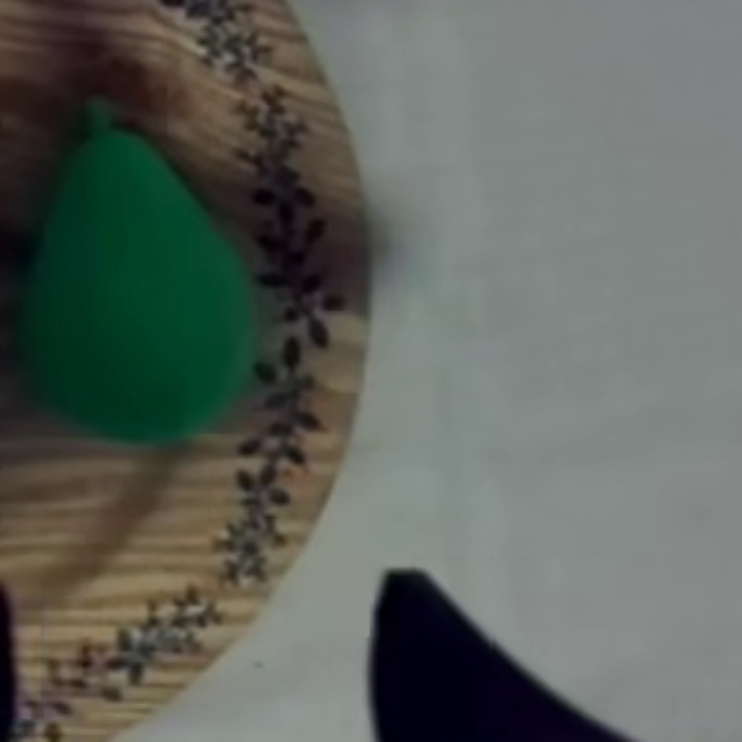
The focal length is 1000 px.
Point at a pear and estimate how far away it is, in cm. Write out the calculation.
Pixel: (137, 304)
Edge pixels: (101, 435), (184, 186)
Size in the image = sqrt((184 - 101)^2 + (435 - 186)^2) = 262 px
Real size ≈ 6.6 cm
Depth = focal length * real size / size in the image = 1000 * 6.6 / 262 = 25.2 cm
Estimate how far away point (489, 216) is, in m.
0.310
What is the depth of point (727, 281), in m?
0.338
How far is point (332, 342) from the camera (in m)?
0.294
